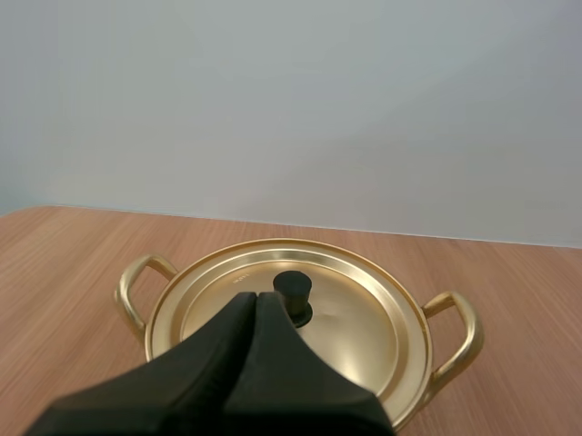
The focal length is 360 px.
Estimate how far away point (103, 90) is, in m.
0.371
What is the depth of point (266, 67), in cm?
35.5
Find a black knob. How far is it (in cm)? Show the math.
Position in the image: (292, 285)
Edge pixels: (285, 271), (310, 317)
Size in pixels = sqrt((310 - 285)^2 + (317 - 271)^2) = 52 px
Actual size: about 3.3 cm
Depth = focal length * actual size / size in pixels = 360 * 3.3 / 52 = 22.8 cm
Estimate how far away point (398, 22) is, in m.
0.331
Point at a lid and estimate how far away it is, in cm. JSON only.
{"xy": [366, 327], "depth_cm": 22.2}
